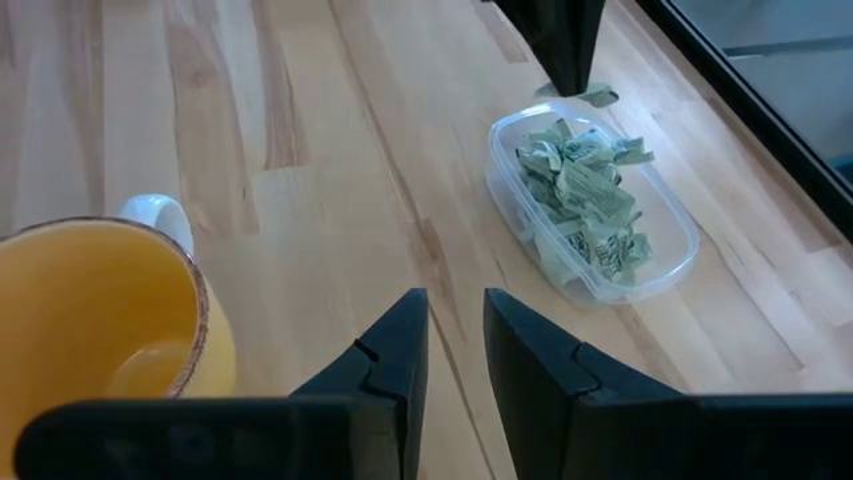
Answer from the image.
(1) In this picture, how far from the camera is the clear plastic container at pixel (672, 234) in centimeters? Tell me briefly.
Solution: 28.7 cm from the camera.
